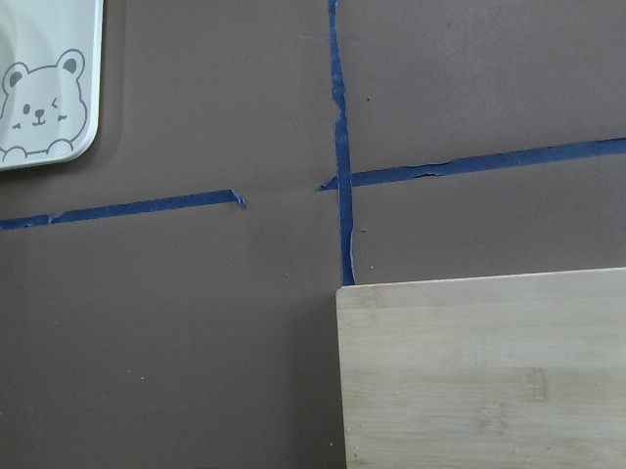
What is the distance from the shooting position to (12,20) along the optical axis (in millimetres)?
451

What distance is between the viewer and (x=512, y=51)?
0.989ft

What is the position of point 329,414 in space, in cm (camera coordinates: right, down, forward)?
(1.0, 12.4, 30.8)

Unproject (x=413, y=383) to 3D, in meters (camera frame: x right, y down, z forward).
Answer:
(0.061, 0.093, 0.278)

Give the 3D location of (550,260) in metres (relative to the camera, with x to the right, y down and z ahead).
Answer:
(0.146, 0.017, 0.279)

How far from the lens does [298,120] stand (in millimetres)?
343

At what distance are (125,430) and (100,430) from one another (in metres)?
0.03

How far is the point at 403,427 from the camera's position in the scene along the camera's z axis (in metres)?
0.28

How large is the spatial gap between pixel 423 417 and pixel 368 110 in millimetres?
209

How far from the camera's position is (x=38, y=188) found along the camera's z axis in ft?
1.36

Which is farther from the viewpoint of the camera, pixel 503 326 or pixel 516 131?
pixel 516 131

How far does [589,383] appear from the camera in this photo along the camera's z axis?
9.88 inches

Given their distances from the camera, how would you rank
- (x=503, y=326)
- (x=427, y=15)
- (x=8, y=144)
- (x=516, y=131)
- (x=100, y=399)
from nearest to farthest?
(x=503, y=326)
(x=516, y=131)
(x=427, y=15)
(x=100, y=399)
(x=8, y=144)

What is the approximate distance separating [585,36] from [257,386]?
32.2 centimetres

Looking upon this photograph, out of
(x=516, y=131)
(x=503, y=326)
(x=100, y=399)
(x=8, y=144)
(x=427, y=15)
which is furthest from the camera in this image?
(x=8, y=144)

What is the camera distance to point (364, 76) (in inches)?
13.04

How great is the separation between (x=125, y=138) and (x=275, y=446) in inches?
10.96

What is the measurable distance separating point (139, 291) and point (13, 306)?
0.447ft

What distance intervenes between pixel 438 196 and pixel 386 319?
0.292ft

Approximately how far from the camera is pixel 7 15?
454 mm

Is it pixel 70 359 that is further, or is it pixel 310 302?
pixel 70 359

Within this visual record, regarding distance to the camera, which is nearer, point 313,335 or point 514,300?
point 514,300

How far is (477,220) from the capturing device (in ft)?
0.97
